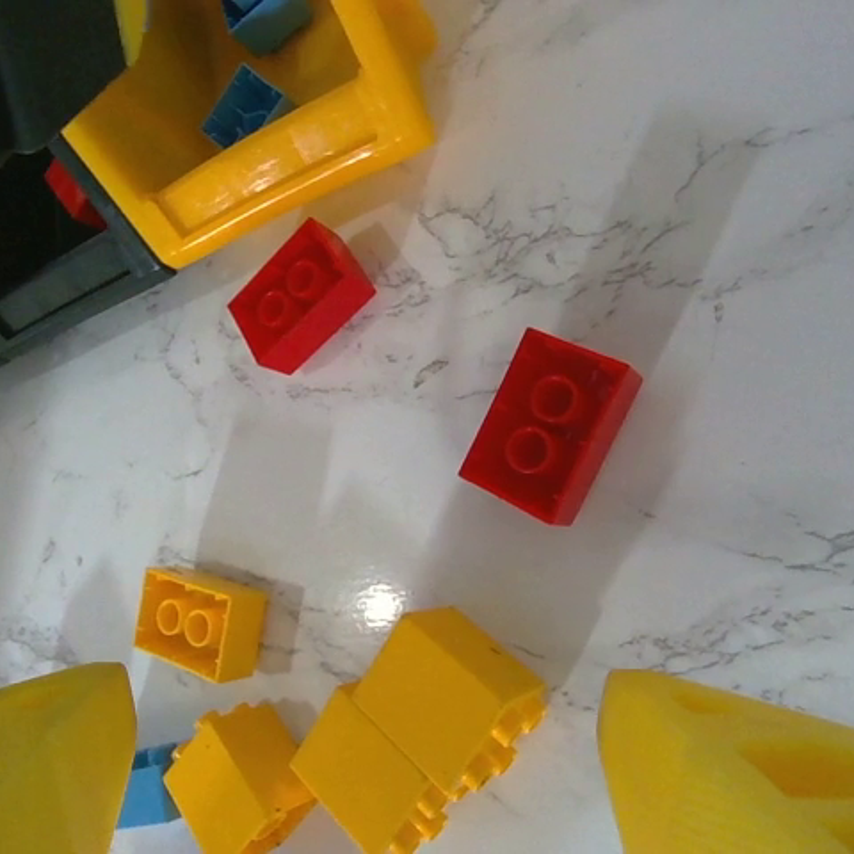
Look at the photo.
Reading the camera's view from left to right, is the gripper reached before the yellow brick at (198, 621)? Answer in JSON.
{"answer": "no"}
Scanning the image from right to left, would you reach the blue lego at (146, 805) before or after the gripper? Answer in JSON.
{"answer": "after"}
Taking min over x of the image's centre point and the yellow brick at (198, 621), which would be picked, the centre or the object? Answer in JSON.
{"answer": "the object"}
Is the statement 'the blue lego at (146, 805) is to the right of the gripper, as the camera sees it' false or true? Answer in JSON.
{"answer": "false"}
